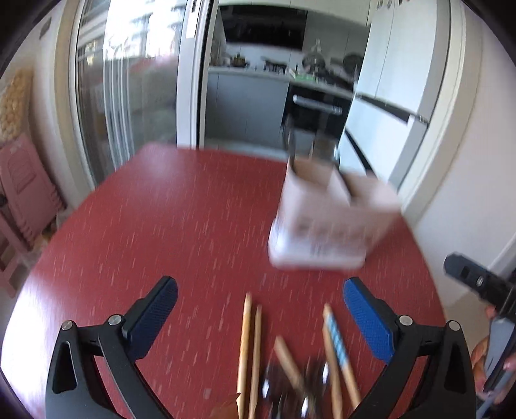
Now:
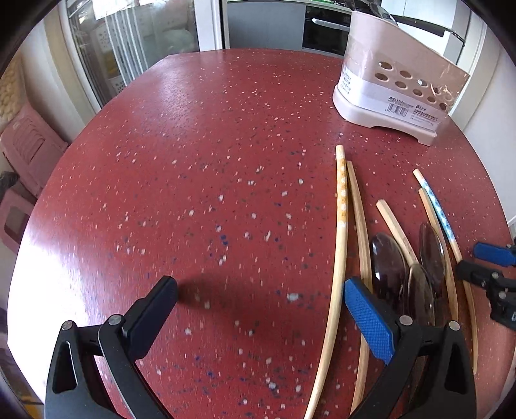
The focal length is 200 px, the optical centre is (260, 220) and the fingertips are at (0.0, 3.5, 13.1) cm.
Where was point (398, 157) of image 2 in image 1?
[312, 294]
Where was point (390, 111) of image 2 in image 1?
[312, 255]
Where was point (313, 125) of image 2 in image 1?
[243, 272]
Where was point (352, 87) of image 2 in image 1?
[278, 239]
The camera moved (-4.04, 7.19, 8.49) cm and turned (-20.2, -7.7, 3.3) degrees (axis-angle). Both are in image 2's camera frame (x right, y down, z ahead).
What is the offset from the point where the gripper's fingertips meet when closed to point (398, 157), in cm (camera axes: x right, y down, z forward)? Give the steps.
In image 1: (312, 294)
Lens distortion: too large to triangulate
Estimated depth ≈ 16.7 cm
Right of the camera ≈ 14.5 cm
Down from the camera ≈ -6.7 cm
From the fingertips = (right, down, depth) - fingertips = (14.5, -6.7, 16.7) - (0.0, 3.5, 13.1) = (14.5, -10.2, 3.6) cm
Between the fingers? no
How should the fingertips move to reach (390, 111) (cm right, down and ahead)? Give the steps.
In image 1: (312, 255)
Lens distortion: too large to triangulate
Estimated depth ≈ 16.2 cm
Right of the camera ≈ 14.3 cm
Down from the camera ≈ -12.1 cm
From the fingertips = (right, down, depth) - fingertips = (14.3, -12.1, 16.2) - (0.0, 3.5, 13.1) = (14.3, -15.6, 3.1) cm
Between the fingers? no
